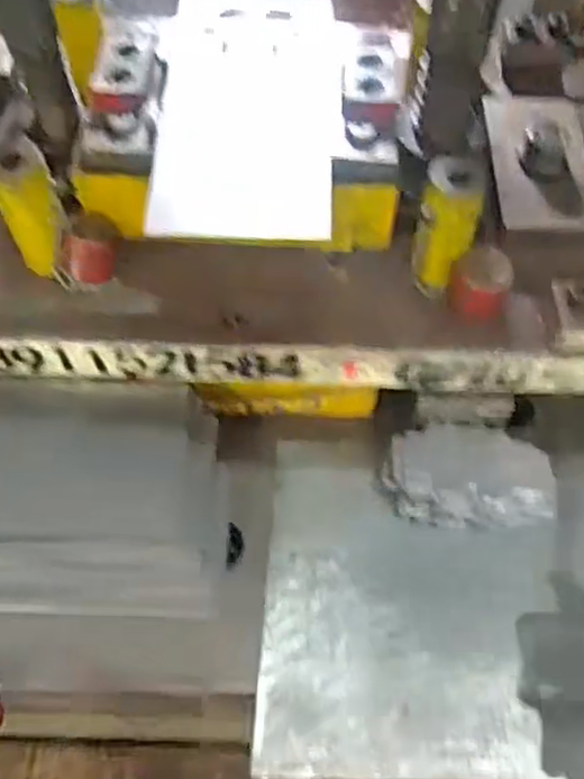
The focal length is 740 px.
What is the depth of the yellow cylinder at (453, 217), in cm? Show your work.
Edge pixels: (459, 157), (435, 295)
Real size ≈ 10.2 cm
Apparent size = √((459 − 435)² + (295 − 157)²) = 140 px
Depth = focal length × real size ÷ apparent size = 740 × 10.2 ÷ 140 = 53.9 cm
